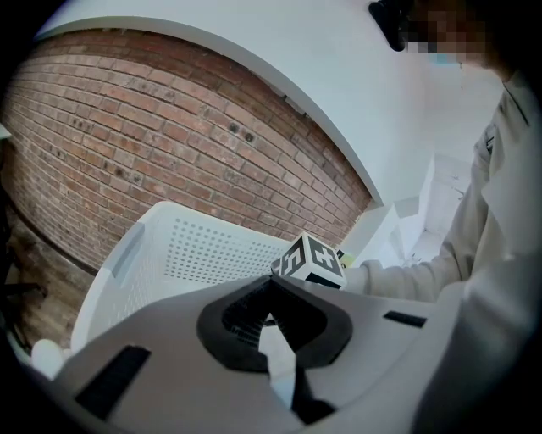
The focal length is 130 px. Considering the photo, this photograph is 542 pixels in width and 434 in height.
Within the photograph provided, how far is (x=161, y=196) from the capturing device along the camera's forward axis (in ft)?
1.44

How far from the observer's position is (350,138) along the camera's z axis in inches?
18.59

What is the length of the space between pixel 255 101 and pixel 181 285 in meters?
0.67

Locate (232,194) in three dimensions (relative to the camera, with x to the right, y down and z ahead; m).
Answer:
(-0.173, -0.086, 0.552)

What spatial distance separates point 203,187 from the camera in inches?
19.47

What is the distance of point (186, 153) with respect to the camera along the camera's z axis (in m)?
0.42

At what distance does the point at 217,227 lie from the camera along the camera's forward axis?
0.25 m

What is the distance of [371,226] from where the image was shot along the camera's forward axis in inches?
35.03

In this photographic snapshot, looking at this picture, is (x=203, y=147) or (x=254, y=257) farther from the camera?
(x=203, y=147)

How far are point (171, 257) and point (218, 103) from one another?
53.2 centimetres

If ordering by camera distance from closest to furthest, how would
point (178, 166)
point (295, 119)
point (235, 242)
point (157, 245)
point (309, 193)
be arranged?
point (157, 245), point (235, 242), point (178, 166), point (295, 119), point (309, 193)

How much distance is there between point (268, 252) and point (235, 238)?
0.10 meters

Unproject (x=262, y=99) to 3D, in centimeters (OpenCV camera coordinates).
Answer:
(-3.7, -46.3, 41.5)

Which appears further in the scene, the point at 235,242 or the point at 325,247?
the point at 235,242

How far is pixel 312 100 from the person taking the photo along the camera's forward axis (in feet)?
1.17

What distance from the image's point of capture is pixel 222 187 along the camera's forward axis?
52.3 centimetres

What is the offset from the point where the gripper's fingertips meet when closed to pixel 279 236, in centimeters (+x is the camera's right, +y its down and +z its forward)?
(4.3, 8.0, 64.4)

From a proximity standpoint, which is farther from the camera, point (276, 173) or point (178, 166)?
point (276, 173)

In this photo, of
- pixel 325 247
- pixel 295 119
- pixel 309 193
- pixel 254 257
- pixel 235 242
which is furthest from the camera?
pixel 309 193

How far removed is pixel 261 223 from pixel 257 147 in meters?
0.37

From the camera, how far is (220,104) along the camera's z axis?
0.38 meters

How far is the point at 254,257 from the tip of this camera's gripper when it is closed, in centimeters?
22.6

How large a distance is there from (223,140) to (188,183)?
224 millimetres

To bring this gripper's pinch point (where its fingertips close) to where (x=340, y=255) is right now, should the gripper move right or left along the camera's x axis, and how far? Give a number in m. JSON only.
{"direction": "right", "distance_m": 0.283}

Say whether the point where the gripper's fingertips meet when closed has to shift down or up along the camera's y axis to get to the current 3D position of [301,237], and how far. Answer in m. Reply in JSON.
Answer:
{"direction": "up", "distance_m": 0.021}

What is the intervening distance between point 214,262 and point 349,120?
2.364 feet

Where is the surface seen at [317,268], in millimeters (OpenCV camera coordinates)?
(48, 57, 122)
